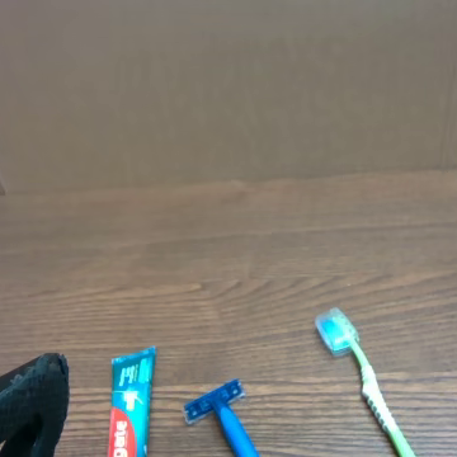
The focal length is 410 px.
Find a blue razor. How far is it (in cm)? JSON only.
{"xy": [216, 400], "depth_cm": 27.2}
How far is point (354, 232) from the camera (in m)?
0.466
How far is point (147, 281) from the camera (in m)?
0.414
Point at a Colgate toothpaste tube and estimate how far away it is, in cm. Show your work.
Pixel: (132, 381)
Opposite edges: (111, 400), (148, 402)
Apparent size = sqrt((148 - 111)**2 + (402 - 400)**2) = 37 px
Actual size ~ 2.6 cm
Distance from the camera = focal length * actual size / apparent size = 410 * 2.6 / 37 = 28.8 cm
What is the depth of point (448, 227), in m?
0.463
